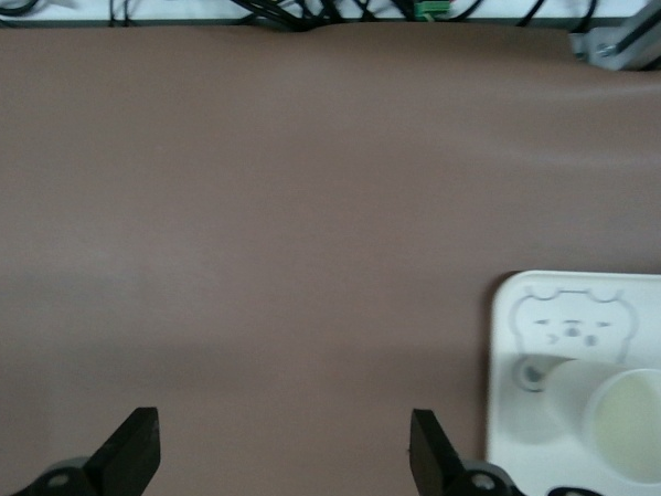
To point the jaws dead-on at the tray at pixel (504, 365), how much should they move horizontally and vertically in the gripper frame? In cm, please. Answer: right by 17.5, then down by 3.6
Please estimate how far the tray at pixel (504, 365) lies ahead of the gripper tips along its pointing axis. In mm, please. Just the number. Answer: 196
